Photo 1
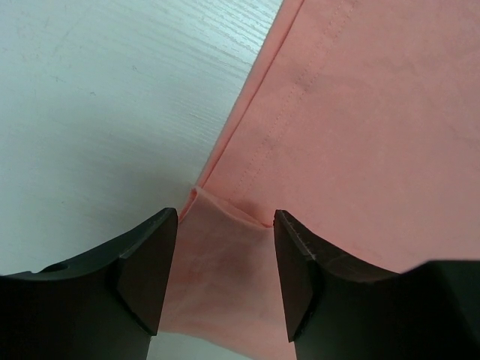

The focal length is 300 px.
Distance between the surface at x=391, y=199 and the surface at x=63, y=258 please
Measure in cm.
20.5 centimetres
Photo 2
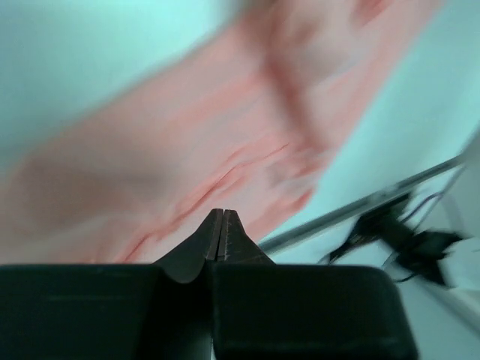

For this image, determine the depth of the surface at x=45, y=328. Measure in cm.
3.0 centimetres
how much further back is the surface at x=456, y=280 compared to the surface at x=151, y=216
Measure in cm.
18.2 centimetres
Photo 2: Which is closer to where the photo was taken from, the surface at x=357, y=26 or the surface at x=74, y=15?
The surface at x=74, y=15
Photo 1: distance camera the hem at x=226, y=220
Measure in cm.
17.4 centimetres
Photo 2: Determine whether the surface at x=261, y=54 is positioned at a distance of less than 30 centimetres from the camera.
Yes
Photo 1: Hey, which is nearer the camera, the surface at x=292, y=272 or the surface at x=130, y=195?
The surface at x=292, y=272
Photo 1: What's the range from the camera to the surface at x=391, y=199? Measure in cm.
18.5 centimetres
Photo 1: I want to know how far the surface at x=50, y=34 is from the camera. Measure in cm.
14.4 centimetres
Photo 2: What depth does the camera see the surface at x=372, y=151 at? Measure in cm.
38.7 centimetres
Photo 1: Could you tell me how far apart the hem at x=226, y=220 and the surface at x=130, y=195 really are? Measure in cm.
5.7 centimetres
